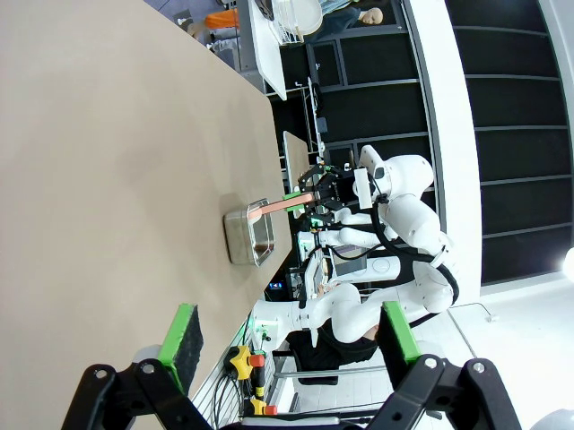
**Question:** Check: the spot at pixel [70, 125] nearer than 0.43 m to camera?
**Answer:** yes

**Question:** Compute the depth of the spot at pixel [378, 85] in camera coordinates. Round it.
**Answer:** 3.6 m

**Question:** The spot at pixel [409, 144] vs the spot at pixel [123, 162]: how much deeper into the scene is the first? Round it.
**Answer:** 3.3 m

**Question:** I want to know how far the spot at pixel [70, 125] is from the spot at pixel [409, 144]. Round it.
**Answer:** 3.9 m

**Question:** Quick one: depth of the spot at pixel [560, 262]? Round it.
**Answer:** 3.4 m

